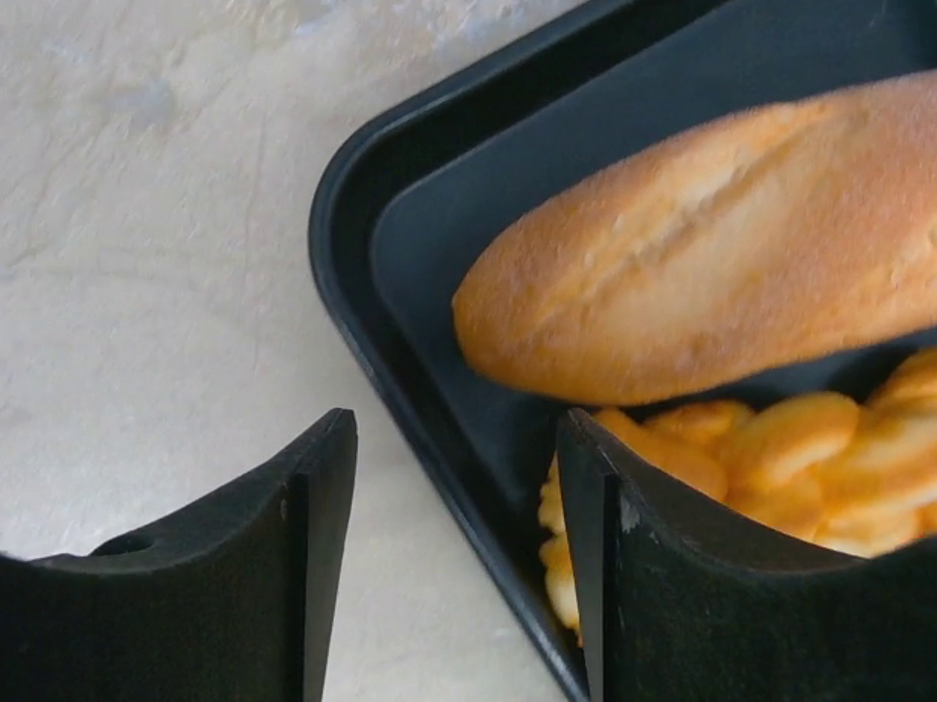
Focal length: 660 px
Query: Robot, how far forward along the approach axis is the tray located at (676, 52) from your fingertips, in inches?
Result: 4.8 inches
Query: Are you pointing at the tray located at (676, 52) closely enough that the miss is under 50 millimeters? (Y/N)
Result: N
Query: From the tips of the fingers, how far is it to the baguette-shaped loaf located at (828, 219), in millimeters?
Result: 100 millimeters
